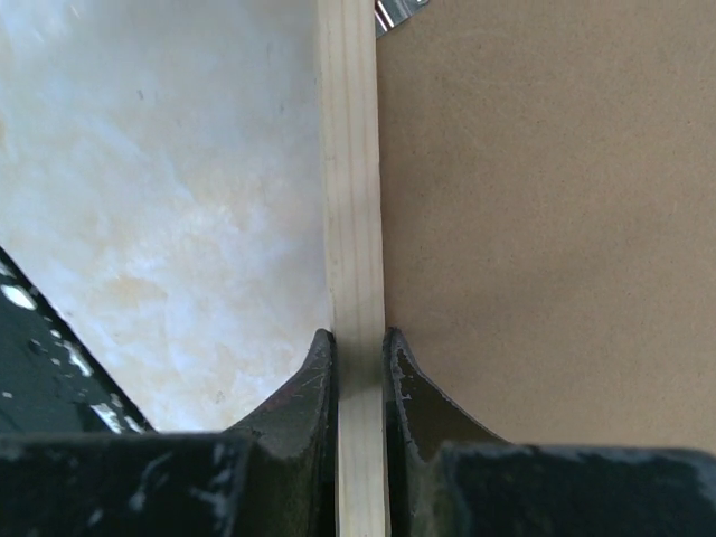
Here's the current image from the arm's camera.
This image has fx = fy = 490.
Which of these is closer to the viewer: the spot at 223,26 or the spot at 365,128? Answer: spot at 365,128
How far off is the spot at 180,86 from whoever took this picture in centimeters? Just the number. Answer: 17.8
Between the spot at 684,84 and the spot at 304,244, how far is it in centimeters? Just the number. Answer: 16.1
Distance from the spot at 365,128 to the spot at 253,248 in centimeters? Just the number. Answer: 8.0
The spot at 304,244 closer than 30 centimetres to the lens? Answer: yes
Tell me how far into the scene the spot at 187,187 sits, measured from the camera. Answer in centimeters. Just the number. Answer: 18.6
Where along the depth axis is the spot at 253,248, counting from the camera in centimeters? Just the number. Answer: 19.2
